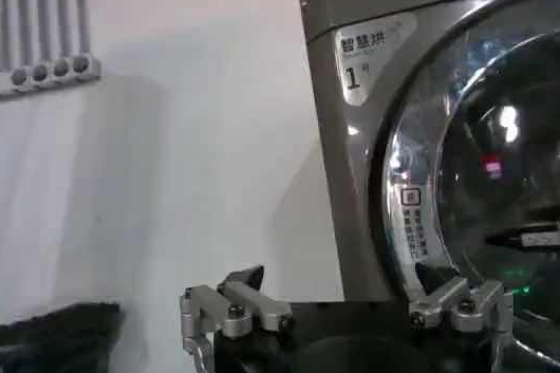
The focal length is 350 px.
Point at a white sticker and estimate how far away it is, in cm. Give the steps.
Location: (370, 40)
Endpoints: (340, 29), (386, 62)
Apparent size = √((386 - 340)² + (62 - 29)²) = 57 px
True size ≈ 8.8 cm
Depth = focal length × true size / apparent size = 350 × 8.8 / 57 = 54.0 cm
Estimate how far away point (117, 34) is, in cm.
145.6
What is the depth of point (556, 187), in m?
0.487
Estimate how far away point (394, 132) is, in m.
0.469
